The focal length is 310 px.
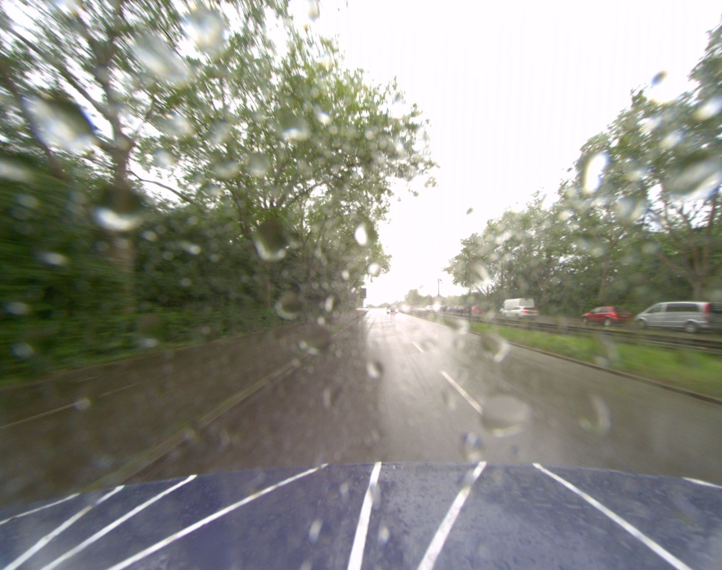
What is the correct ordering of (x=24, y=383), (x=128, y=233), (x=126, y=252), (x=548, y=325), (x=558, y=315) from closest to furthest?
1. (x=24, y=383)
2. (x=126, y=252)
3. (x=128, y=233)
4. (x=548, y=325)
5. (x=558, y=315)

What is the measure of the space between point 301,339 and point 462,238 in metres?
48.0

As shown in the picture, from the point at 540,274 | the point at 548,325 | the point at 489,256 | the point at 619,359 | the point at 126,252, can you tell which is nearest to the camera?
the point at 619,359

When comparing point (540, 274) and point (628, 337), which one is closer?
point (628, 337)

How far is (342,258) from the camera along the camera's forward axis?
144 feet

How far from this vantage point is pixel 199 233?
12.0m

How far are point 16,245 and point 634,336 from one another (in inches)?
808

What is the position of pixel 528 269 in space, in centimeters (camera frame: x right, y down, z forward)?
(2607, -227, 4680)

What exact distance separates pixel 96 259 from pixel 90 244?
231 centimetres

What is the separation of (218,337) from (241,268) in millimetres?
4501

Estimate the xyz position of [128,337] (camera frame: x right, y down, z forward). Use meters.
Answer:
(-6.25, 1.44, 8.69)

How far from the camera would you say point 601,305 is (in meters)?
32.2

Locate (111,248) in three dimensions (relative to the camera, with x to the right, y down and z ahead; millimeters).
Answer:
(-6517, -929, 8656)

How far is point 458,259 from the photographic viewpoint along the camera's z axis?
2672 inches

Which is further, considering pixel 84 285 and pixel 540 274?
pixel 540 274

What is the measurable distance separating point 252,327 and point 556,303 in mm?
38387

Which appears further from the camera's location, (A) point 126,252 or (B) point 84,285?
(A) point 126,252

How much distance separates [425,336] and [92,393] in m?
13.0

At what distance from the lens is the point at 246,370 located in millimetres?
7713

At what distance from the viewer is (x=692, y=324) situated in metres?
16.5

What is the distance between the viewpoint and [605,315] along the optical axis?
23.3m

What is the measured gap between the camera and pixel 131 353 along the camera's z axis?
868 centimetres

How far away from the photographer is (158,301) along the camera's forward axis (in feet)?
33.2
